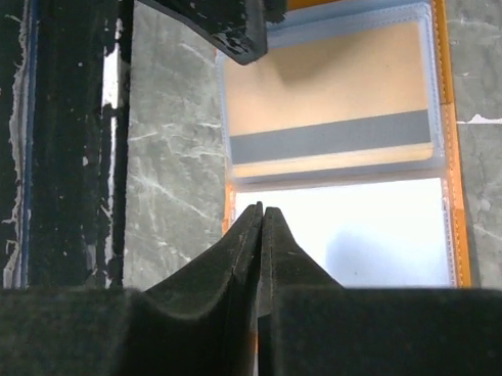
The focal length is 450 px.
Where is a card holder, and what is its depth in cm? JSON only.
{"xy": [341, 129], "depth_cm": 18.2}
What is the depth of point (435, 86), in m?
0.17
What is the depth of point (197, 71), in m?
0.22
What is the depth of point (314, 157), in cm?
18.6
